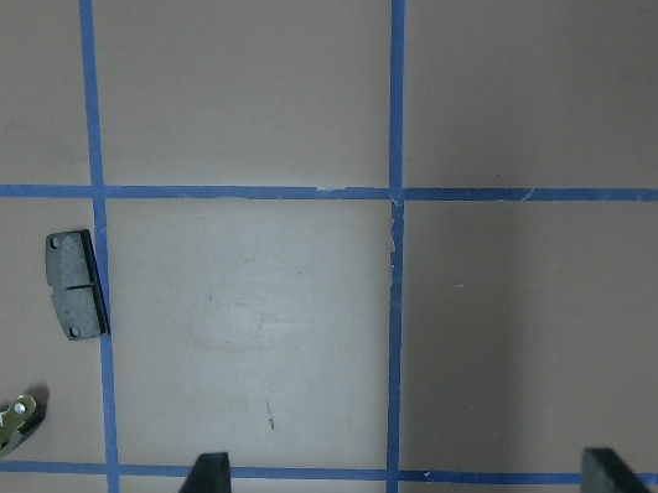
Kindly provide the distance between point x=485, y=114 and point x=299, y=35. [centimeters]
15.5 cm
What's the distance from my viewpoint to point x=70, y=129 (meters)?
0.465 m
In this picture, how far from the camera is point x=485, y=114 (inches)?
17.3 in
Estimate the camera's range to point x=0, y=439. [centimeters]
48.0 cm
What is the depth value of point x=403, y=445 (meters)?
0.478 m
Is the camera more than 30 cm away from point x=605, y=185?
yes
